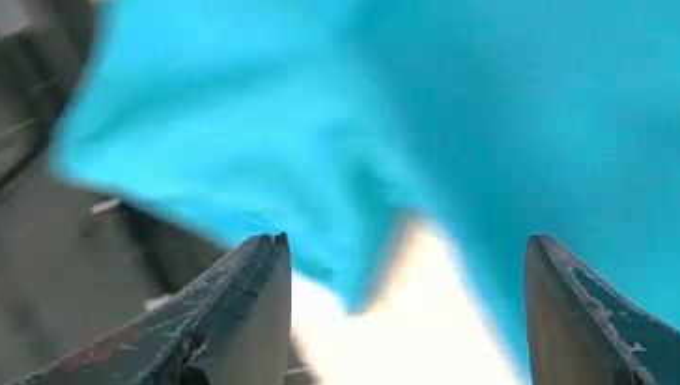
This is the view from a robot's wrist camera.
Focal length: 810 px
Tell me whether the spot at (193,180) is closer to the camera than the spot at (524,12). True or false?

false

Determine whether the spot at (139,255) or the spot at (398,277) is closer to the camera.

the spot at (398,277)

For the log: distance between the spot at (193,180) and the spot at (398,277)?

8.2 cm

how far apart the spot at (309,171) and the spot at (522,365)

9.4 cm

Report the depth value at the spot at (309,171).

27.5 cm

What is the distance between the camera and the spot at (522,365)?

25.1 cm

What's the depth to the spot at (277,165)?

28.0 cm

